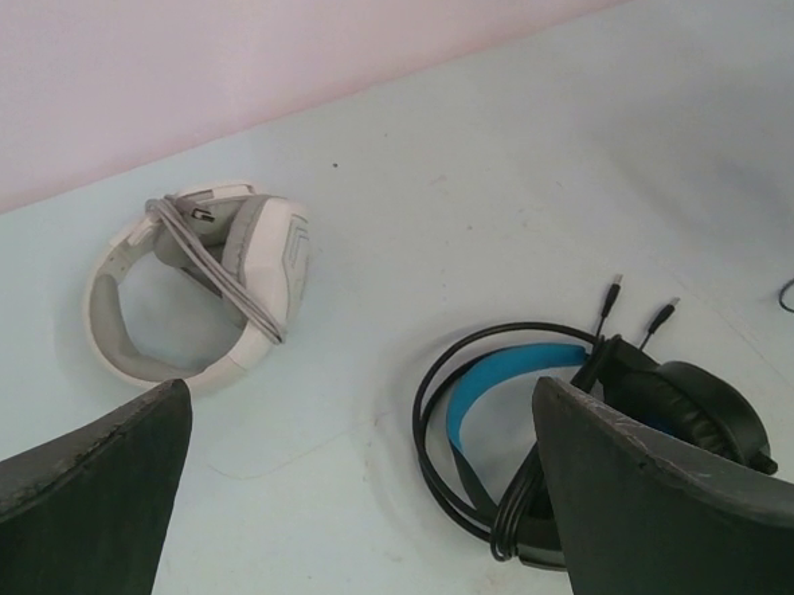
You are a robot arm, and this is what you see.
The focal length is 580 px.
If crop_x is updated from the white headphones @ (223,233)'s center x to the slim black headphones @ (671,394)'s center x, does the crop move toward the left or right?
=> Right
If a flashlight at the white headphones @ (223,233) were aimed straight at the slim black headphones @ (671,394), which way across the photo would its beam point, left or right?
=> Right
